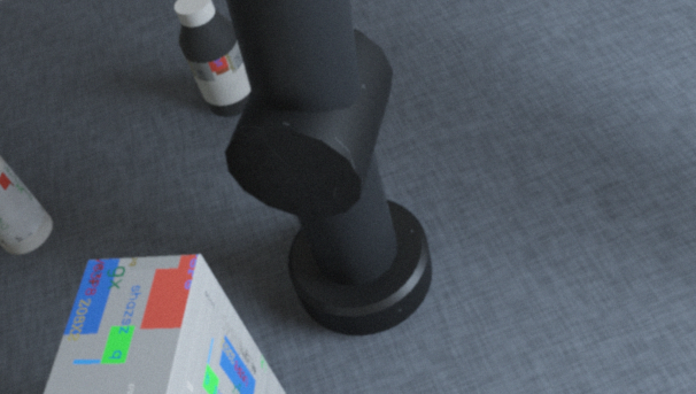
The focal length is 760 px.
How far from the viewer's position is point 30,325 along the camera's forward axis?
1.909 feet

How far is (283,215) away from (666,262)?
0.920 feet

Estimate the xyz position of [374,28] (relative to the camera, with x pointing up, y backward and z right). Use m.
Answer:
(0.161, -0.720, 0.026)

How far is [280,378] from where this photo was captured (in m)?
0.514

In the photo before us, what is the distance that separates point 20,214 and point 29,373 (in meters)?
0.128

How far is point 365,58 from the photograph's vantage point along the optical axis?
0.412 meters

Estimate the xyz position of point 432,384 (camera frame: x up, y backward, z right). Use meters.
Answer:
(-0.120, -0.491, 0.054)

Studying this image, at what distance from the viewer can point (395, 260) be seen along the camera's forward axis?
512 mm

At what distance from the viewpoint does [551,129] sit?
60.1cm

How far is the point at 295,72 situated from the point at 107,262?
0.137 metres

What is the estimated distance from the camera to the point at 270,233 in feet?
1.941

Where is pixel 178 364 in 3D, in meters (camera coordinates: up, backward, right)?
(-0.076, -0.345, -0.077)

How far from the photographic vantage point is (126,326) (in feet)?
1.176

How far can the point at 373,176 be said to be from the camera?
44.7 cm

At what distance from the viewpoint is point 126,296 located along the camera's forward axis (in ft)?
1.211
